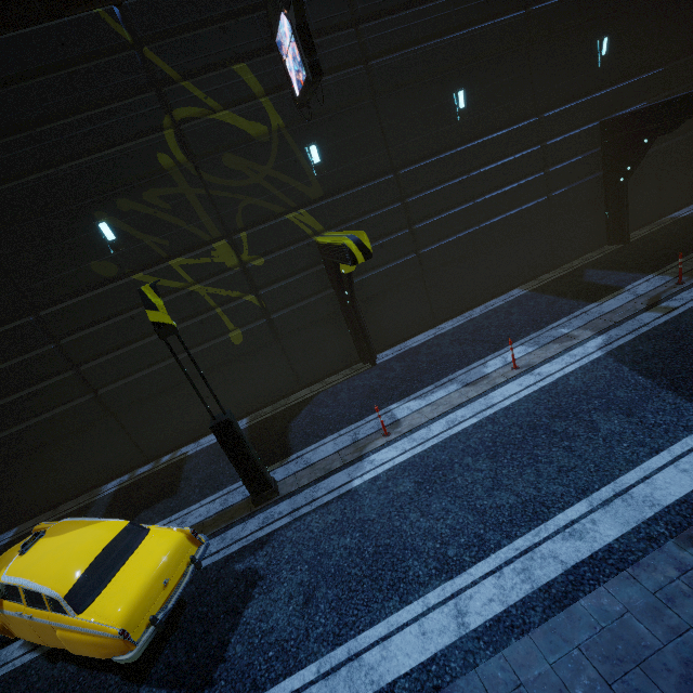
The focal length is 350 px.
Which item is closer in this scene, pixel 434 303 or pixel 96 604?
pixel 96 604

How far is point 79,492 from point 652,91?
2625 cm

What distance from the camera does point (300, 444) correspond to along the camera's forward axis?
1016cm

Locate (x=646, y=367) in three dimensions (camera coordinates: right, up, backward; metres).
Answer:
(7.00, -0.49, -8.07)

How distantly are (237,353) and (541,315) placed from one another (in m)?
10.5

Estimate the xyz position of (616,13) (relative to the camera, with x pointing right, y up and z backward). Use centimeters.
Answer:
(979, 1207, -1256)

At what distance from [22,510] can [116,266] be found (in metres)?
9.00

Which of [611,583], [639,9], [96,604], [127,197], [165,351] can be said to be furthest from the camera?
[639,9]

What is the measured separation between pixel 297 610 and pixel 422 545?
2.43m

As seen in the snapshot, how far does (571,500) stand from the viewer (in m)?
5.96

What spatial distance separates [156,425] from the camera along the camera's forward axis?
1216 centimetres

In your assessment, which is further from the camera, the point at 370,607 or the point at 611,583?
the point at 370,607

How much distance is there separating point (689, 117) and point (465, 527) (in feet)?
47.4

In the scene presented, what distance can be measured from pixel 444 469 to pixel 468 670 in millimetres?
3431

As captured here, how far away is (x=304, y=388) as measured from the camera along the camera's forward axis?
1328 cm

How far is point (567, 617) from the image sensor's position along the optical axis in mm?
4613

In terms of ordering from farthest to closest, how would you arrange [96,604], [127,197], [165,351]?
[165,351], [127,197], [96,604]

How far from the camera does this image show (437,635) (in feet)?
16.2

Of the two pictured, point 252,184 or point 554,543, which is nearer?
point 554,543

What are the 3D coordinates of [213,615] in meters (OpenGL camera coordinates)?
(-2.45, -4.97, -6.39)

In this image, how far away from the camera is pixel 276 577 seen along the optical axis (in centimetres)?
663

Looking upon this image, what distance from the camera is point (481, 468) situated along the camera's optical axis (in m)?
7.20

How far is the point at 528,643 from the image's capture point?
452 centimetres
